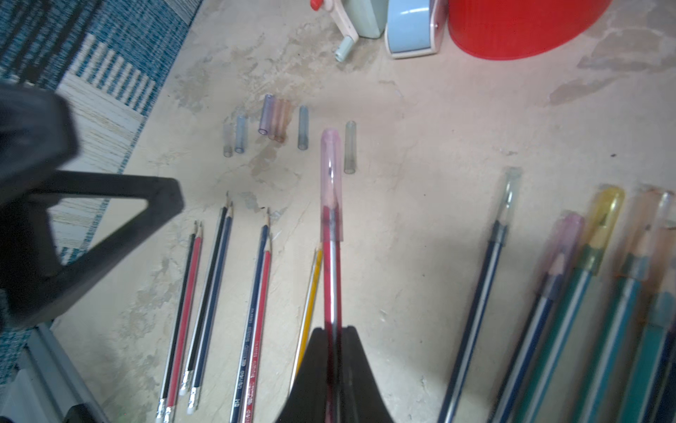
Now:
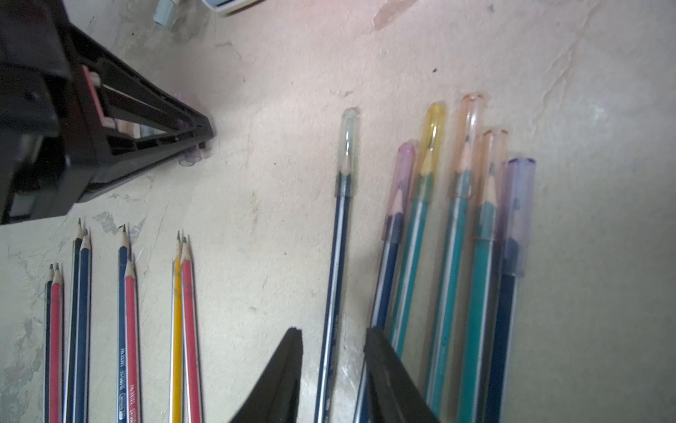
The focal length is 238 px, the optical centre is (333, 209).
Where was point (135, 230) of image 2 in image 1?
[275, 214]
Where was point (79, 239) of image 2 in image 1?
[225, 208]
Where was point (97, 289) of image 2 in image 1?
[233, 252]
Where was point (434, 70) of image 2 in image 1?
[613, 155]
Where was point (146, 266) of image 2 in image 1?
[282, 246]
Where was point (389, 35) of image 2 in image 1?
[565, 112]
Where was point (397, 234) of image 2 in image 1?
[556, 293]
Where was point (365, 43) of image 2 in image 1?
[537, 114]
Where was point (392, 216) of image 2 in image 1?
[551, 275]
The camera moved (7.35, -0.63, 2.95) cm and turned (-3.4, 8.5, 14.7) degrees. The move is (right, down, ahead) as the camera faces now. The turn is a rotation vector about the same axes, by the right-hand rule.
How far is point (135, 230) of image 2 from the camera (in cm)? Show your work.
In image 1: (275, 214)
Lens distortion: small
Corrected for the turn = (275, 214) rotated by (3.4, -8.5, -14.7) degrees = (238, 220)
Shift in x = 238 - 135 = 103 px
Pixels from centre = 238 - 333 = -95 px
Depth = (focal length * move right - pixels from centre * move ahead) / shift = (238 * 7.35 - (-95) * 2.95) / 103 = (1749.3 - (-280.25)) / 103 = 2029.55 / 103 = 19.7 cm
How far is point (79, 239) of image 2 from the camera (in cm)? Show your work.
In image 1: (225, 208)
Lens distortion: small
Corrected for the turn = (225, 208) rotated by (3.4, -8.5, -14.7) degrees = (181, 228)
Shift in x = 181 - 79 = 102 px
Pixels from centre = 181 - 333 = -152 px
Depth = (focal length * move right - pixels from centre * move ahead) / shift = (238 * 7.35 - (-152) * 2.95) / 102 = (1749.3 - (-448.4)) / 102 = 2197.7 / 102 = 21.5 cm
